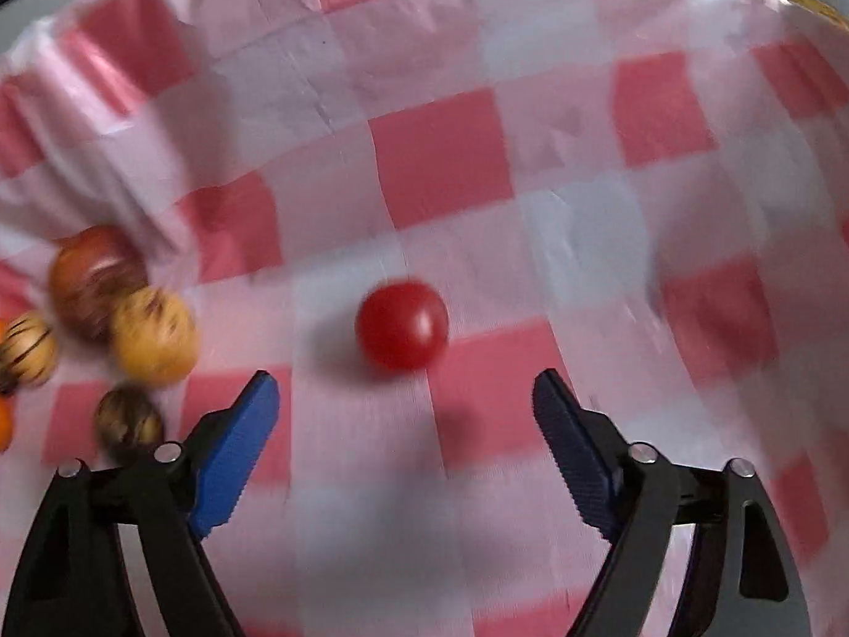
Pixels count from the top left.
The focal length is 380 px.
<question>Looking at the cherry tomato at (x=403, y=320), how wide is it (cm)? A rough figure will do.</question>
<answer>That'd be about 3 centimetres.</answer>
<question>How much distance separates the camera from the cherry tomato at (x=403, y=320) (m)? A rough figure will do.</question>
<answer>That's 0.14 metres.</answer>
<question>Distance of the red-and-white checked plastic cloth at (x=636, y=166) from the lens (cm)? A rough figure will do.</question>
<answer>Close to 15 centimetres.</answer>
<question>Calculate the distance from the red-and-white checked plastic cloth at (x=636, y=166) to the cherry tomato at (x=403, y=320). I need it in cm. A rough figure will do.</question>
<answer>Approximately 13 centimetres.</answer>
